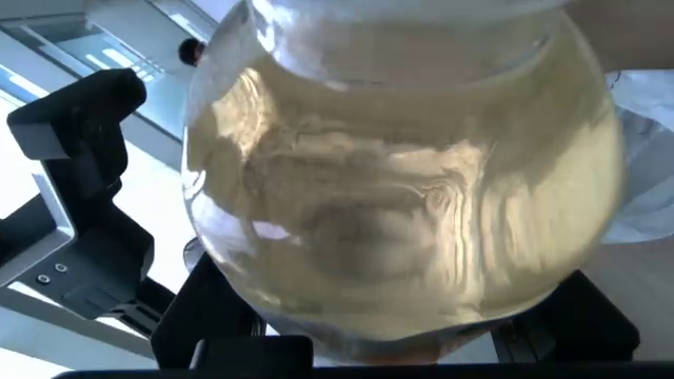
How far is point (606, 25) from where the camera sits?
699mm

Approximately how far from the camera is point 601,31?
699mm

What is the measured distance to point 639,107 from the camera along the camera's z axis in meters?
0.471

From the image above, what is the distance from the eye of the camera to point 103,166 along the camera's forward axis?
216mm

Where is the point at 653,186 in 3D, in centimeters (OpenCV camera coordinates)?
(43.0, 0.1, 45.9)

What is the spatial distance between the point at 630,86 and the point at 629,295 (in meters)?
0.295

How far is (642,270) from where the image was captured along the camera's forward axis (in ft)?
1.377

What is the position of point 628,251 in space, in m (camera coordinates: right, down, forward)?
(0.382, 0.084, 0.442)

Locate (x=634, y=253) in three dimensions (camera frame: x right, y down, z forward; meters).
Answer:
(0.385, 0.086, 0.436)

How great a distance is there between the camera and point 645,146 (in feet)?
1.629

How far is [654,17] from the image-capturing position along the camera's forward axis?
0.619 meters

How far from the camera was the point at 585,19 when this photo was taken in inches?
29.45

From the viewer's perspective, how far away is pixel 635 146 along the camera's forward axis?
19.84 inches
